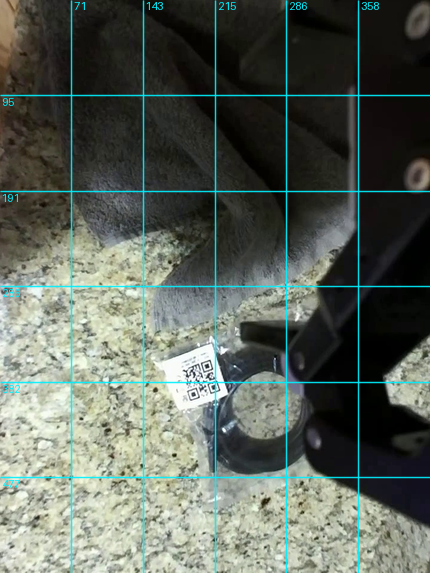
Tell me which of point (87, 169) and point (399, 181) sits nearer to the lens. Point (399, 181)
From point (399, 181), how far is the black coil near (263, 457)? 42.2 cm
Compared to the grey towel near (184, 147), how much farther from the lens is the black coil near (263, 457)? 10.0 cm
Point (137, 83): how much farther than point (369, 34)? 26.0 cm
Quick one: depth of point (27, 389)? 40.6 cm
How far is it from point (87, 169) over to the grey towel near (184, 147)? 8.6 cm
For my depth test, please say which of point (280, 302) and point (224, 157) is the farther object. Point (280, 302)
